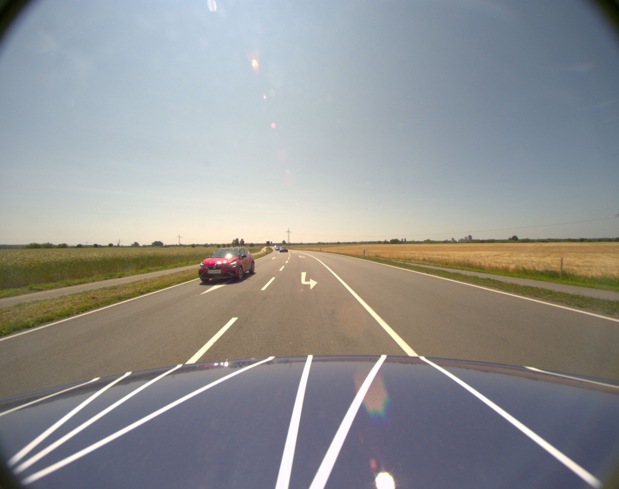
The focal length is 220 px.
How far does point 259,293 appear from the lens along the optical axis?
25.8 ft

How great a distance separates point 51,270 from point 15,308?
6.04 metres

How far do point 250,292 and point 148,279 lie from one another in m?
9.08

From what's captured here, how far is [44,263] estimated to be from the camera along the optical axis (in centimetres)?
1132

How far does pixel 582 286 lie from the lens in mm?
9543

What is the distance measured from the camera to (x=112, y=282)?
40.5ft

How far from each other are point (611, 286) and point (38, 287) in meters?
25.0

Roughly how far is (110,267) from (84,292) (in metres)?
6.28

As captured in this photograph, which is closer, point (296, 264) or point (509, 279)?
point (509, 279)

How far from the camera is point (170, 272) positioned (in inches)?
654

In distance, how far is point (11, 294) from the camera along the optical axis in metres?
8.73

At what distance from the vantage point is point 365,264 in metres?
17.0

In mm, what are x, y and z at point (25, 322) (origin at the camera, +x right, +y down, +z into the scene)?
(-6807, 1802, 5190)

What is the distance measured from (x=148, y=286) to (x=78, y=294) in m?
2.39

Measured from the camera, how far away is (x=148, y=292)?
8.51 meters

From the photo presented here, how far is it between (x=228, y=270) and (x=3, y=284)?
997cm

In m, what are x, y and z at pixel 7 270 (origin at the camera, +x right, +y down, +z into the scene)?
(-13.81, 1.07, 9.89)

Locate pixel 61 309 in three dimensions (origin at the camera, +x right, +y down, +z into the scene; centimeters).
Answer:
(-735, 184, 642)

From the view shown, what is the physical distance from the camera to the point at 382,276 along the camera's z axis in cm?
1048

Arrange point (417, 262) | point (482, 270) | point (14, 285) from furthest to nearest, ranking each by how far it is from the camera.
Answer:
1. point (417, 262)
2. point (482, 270)
3. point (14, 285)

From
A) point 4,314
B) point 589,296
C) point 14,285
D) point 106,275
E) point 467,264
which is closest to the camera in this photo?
point 4,314

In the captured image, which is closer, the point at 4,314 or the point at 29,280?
the point at 4,314
